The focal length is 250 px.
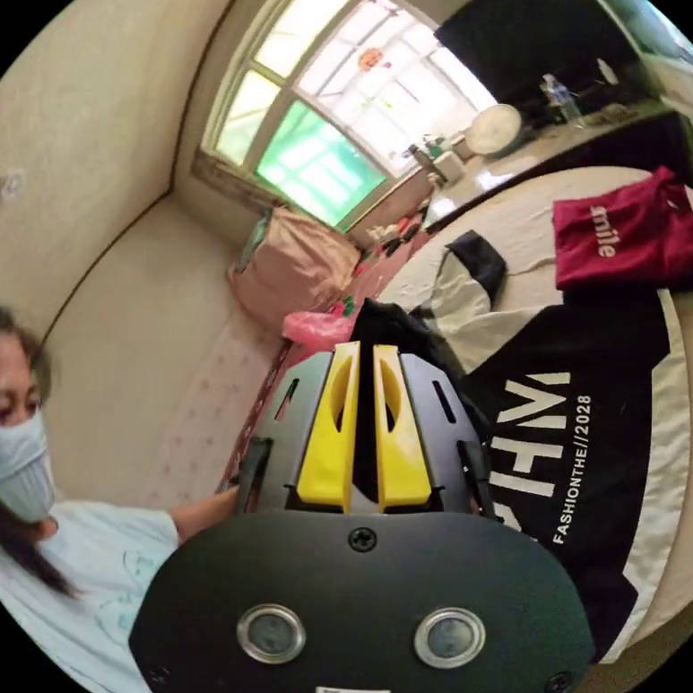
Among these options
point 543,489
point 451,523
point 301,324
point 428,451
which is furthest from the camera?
point 301,324

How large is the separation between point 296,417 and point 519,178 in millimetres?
1078

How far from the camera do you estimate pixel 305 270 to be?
187.6cm

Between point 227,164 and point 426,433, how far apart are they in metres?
2.492

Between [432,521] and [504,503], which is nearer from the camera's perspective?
[432,521]

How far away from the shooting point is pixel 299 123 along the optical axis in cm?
139.2

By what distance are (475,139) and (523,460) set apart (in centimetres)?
140.3

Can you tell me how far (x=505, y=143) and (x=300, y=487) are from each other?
1373mm

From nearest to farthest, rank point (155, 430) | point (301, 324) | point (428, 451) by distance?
1. point (428, 451)
2. point (301, 324)
3. point (155, 430)

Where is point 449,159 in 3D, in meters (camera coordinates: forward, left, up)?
(1.015, -0.519, 0.968)

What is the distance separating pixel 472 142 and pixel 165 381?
2834 mm

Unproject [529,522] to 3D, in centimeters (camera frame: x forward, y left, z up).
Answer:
(22.9, -24.1, -23.6)

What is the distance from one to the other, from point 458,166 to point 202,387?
2.592 meters

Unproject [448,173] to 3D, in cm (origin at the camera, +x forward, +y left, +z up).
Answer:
(107.7, -53.1, 91.8)

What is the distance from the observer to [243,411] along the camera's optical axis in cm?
229.3

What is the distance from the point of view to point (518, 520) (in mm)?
243

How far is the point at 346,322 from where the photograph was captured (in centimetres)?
128.5

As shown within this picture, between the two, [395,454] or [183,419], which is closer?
[395,454]

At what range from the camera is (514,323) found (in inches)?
15.99

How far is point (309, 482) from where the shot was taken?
0.062 meters

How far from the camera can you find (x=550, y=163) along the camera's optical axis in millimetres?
554

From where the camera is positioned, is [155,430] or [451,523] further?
[155,430]

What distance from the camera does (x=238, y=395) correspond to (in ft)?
7.580
